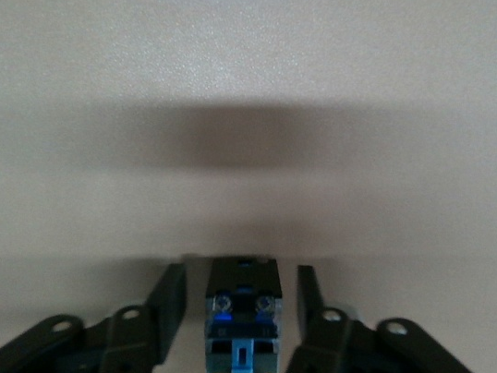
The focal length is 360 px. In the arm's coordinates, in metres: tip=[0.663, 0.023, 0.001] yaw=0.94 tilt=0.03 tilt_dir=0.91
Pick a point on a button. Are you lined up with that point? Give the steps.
Button: at (242, 356)
Going straight down, the gripper lands at: (243, 285)
Error right in the picture ~ 0.001 m
Error up in the picture ~ -0.015 m
Picture right, in the arm's axes = (cos(yaw), sin(yaw)) = (cos(0.94), sin(0.94)) = (0.590, 0.808)
Picture up, in the arm's axes = (-sin(yaw), cos(yaw)) = (-0.808, 0.590)
Move = error right * picture right + error up * picture up = 0.001 * (0.590, 0.808) + (-0.015) * (-0.808, 0.590) = (0.013, -0.008) m
New position = tip + move = (0.663, 0.023) + (0.013, -0.008) = (0.676, 0.015) m
Distance to move = sqrt(0.013**2 + (-0.008)**2) = 0.015 m
Lined up (within 0.02 m)? 0.015 < 0.02, so yes
